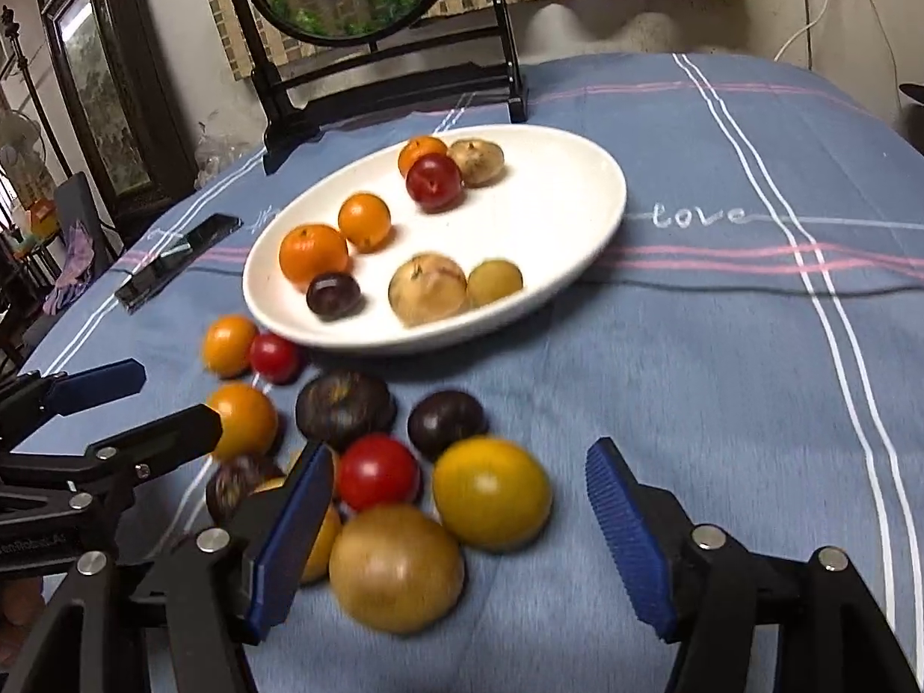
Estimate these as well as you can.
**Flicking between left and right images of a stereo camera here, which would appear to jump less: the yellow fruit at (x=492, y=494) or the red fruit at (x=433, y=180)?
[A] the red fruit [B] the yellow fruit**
[A]

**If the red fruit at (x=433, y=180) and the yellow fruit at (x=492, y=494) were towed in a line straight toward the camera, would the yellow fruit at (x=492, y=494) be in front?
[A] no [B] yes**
[B]

